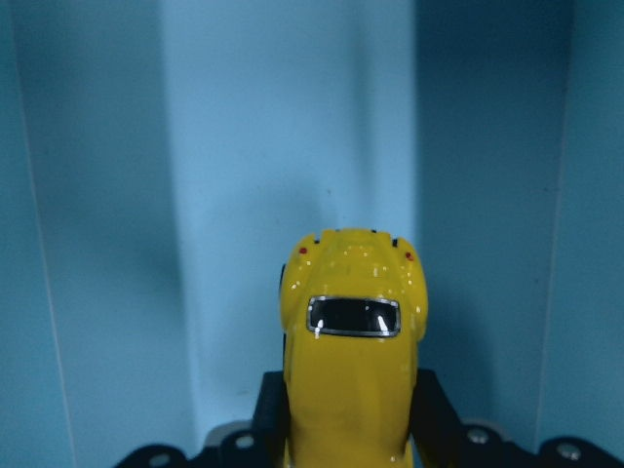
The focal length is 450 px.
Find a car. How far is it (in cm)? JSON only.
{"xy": [351, 332], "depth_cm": 13.3}
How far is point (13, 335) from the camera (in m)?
0.176
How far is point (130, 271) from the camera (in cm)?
19.1
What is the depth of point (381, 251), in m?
0.146
